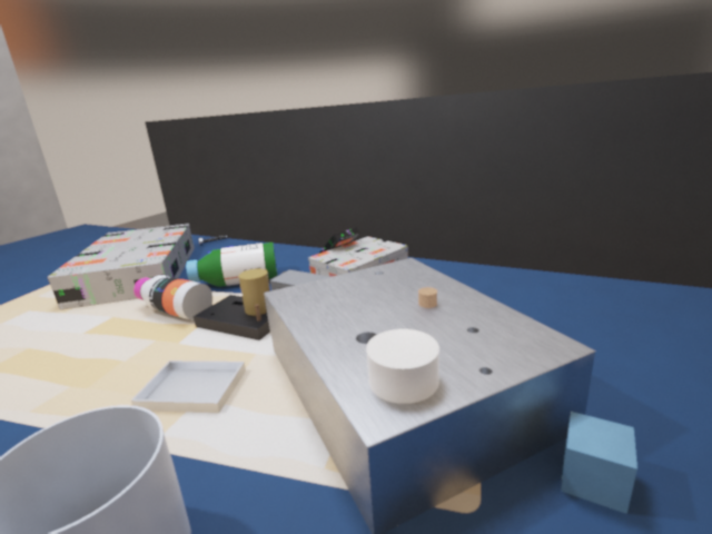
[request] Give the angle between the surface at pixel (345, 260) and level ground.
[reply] 0 deg.
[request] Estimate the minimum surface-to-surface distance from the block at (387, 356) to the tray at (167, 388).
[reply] 3.1 cm.
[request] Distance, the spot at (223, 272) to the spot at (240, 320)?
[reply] 13.3 cm.
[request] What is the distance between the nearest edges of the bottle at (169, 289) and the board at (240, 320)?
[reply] 0.8 cm.
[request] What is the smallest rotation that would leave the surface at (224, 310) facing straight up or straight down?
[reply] 0 deg.
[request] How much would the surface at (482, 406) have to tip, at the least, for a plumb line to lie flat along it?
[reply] 0 deg.
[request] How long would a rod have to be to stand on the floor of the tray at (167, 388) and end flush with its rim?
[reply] 0.8 cm.
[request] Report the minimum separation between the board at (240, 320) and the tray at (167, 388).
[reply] 5.2 cm.
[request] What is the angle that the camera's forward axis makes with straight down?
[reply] 69 deg.
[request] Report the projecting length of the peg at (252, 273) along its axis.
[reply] 4.4 cm.
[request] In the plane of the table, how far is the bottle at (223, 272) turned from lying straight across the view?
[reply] 12 deg.
